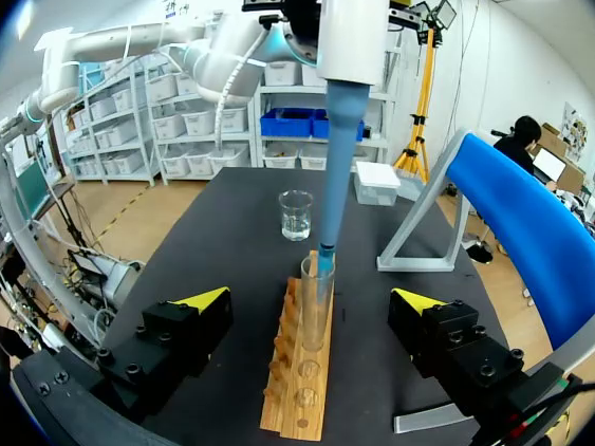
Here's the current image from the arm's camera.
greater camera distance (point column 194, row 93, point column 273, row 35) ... Point column 194, row 93.
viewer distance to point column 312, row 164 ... 1913mm.
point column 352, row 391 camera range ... 219mm.
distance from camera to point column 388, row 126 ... 1927mm.
